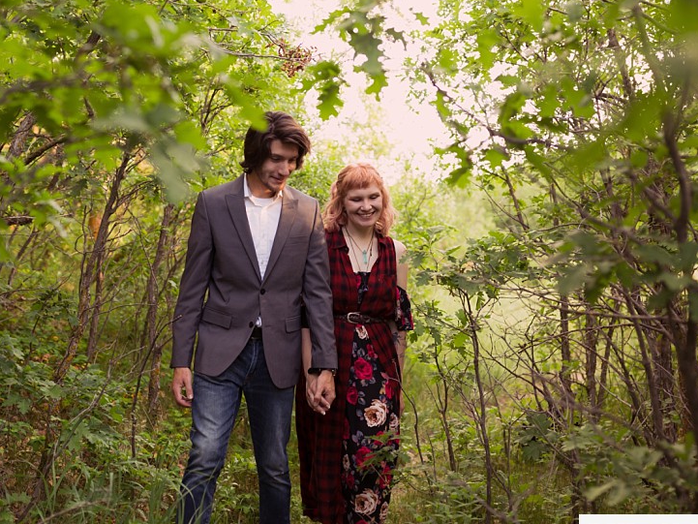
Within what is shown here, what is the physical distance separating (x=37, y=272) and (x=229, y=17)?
2.85 metres

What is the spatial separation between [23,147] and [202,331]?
1.89 metres

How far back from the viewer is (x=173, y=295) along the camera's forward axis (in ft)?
17.6

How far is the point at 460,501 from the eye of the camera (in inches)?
151

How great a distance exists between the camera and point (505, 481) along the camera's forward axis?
3.21m

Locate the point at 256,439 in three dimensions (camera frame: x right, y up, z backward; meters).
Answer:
(-0.44, -0.83, -3.46)

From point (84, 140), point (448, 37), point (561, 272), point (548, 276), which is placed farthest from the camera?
point (448, 37)

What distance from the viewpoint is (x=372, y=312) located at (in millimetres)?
3821

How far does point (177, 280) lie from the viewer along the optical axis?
593 centimetres

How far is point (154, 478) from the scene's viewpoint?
3591mm

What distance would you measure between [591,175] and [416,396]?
3.61 meters

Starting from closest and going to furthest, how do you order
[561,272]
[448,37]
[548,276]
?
[561,272], [548,276], [448,37]

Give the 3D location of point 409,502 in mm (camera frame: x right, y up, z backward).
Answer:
(362, -1455, -4516)

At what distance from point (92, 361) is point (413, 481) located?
7.42 ft

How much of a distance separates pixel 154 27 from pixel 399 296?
2600 millimetres

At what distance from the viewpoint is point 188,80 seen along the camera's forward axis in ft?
5.96

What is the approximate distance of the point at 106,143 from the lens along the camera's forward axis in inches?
71.7

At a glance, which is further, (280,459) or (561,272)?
(280,459)

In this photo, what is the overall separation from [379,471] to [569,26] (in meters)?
2.15

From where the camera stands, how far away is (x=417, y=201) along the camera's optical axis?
9.79 meters

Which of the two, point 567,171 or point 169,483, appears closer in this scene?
point 567,171

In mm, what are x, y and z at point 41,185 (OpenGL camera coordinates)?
(-1172, 291, -2761)
